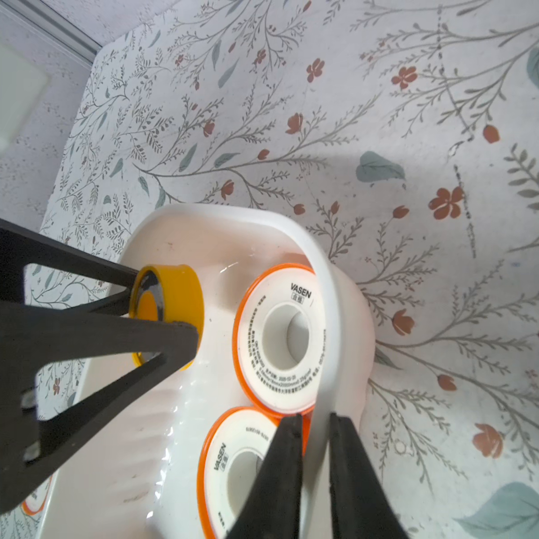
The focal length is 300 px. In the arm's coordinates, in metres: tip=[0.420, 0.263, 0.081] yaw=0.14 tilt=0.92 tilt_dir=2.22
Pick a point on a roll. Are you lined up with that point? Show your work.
Roll: at (167, 298)
Where the gripper would land, going straight down: (316, 435)
Error right in the picture ≈ -0.085 m
Error up in the picture ≈ 0.049 m
Picture right, in the arm's axes = (cos(yaw), sin(yaw)) = (cos(0.14), sin(0.14)) = (0.990, 0.140)
Picture up, in the arm's axes = (-sin(yaw), cos(yaw)) = (-0.140, 0.990)
Move = error right × picture right + error up × picture up = -0.085 × (0.990, 0.140) + 0.049 × (-0.140, 0.990) = (-0.091, 0.037) m
New position = tip + move = (0.420, 0.263) + (-0.091, 0.037) = (0.329, 0.300) m
Length of the move = √((-0.091)² + 0.037²) = 0.098 m
Lined up (within 0.02 m)? 0.098 ≥ 0.02, so no
